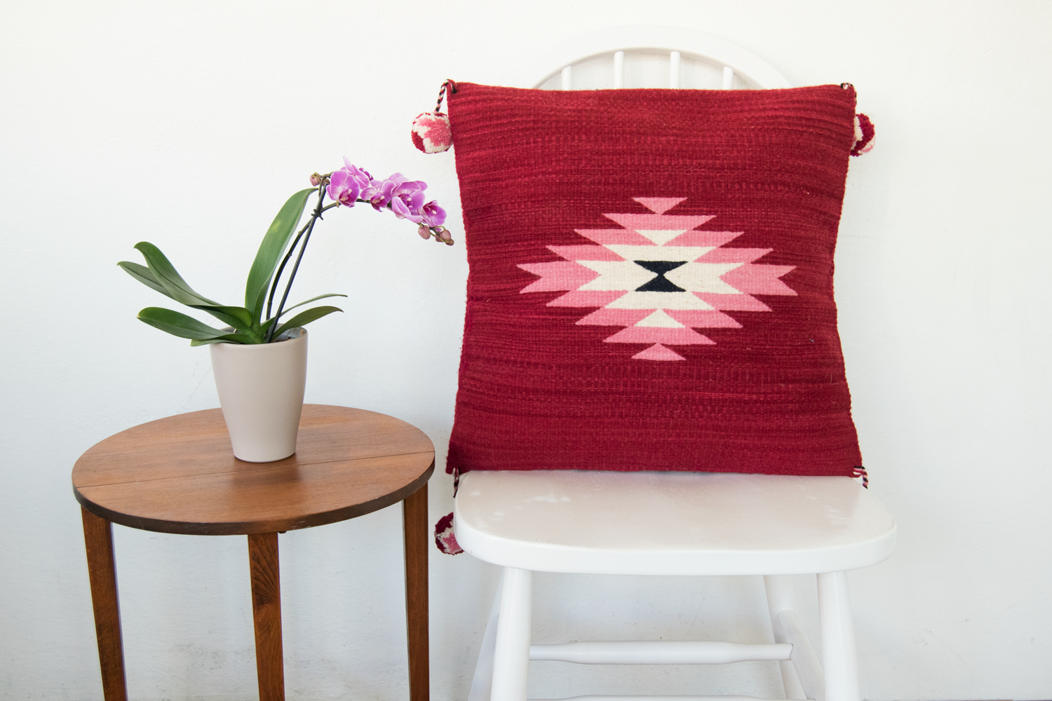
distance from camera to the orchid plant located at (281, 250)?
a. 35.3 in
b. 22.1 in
a
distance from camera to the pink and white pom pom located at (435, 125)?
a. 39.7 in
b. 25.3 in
a
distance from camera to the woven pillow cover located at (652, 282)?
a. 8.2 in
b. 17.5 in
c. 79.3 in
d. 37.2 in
d
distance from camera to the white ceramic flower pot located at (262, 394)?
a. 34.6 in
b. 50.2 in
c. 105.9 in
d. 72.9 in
a
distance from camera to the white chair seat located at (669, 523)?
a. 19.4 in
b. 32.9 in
b
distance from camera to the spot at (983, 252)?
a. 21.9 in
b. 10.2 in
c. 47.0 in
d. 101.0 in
c
